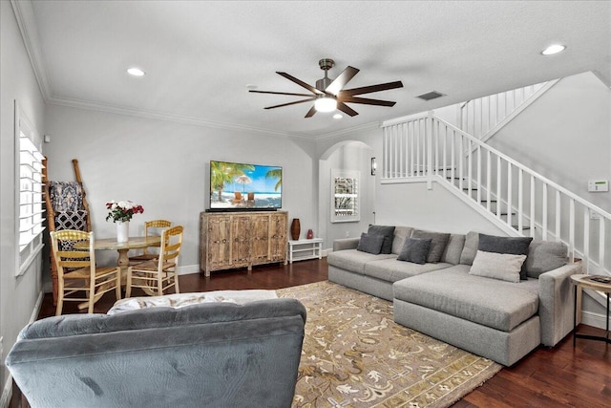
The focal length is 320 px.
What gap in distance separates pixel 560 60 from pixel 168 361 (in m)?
4.10

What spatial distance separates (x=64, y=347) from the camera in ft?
3.31

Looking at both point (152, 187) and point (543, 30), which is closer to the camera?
point (543, 30)

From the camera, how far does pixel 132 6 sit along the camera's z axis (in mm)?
2275

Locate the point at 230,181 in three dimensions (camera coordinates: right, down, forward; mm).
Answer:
(-1368, -418, 5750)

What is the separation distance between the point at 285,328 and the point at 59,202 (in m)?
4.43

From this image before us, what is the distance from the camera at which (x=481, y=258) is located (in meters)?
3.43

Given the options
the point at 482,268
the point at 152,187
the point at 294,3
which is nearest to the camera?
the point at 294,3

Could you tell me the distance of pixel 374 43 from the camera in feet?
9.16

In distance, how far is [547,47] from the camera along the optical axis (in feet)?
9.30

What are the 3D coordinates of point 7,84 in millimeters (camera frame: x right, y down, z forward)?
(-2003, -801, 2115)

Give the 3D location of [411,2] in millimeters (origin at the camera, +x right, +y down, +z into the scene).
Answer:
(748, -1416, 2215)

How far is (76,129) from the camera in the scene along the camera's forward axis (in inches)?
179

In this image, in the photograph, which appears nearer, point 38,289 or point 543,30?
point 543,30

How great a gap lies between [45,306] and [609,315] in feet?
20.5

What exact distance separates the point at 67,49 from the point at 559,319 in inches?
203

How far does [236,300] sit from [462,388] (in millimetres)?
1735

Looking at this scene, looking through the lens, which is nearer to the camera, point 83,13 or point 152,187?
point 83,13

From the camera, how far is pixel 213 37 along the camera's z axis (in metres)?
2.70

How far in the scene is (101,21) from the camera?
2.48 m

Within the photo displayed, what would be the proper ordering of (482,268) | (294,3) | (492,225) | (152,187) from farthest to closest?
(152,187)
(492,225)
(482,268)
(294,3)

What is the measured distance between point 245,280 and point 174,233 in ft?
5.12

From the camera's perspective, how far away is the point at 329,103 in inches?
126
